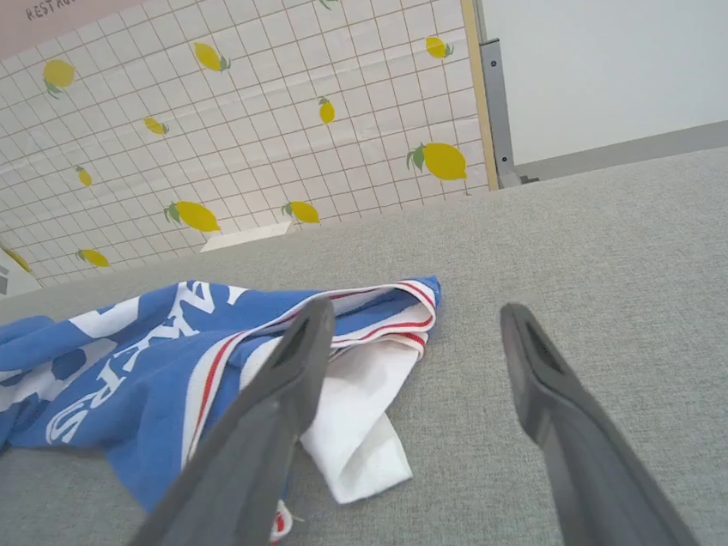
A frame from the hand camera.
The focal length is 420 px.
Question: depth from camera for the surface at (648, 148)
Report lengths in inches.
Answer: Approximately 37.4 in

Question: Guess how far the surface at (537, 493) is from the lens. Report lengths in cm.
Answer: Approximately 16.0 cm

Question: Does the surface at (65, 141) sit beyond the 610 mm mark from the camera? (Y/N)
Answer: Y

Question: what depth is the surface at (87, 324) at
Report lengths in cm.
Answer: Approximately 28.3 cm

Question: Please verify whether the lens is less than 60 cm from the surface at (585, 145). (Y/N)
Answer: N

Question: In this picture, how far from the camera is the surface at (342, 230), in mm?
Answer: Approximately 406 mm

